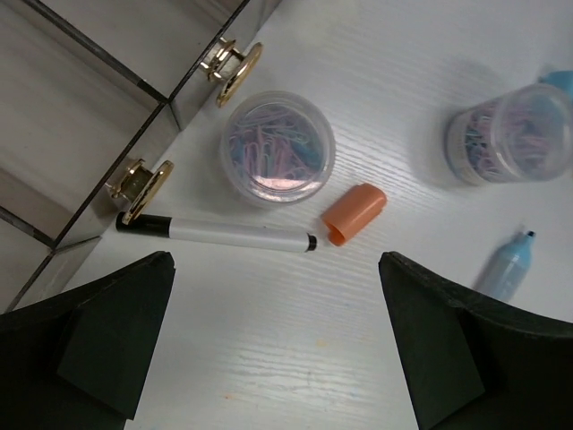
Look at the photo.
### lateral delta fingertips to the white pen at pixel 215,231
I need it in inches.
left 1.5 inches

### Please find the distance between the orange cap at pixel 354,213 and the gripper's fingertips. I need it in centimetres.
about 8.9 centimetres

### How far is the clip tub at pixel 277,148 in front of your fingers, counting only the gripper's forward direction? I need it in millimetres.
about 65 millimetres

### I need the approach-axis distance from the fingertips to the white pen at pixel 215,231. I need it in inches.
about 1.9 inches

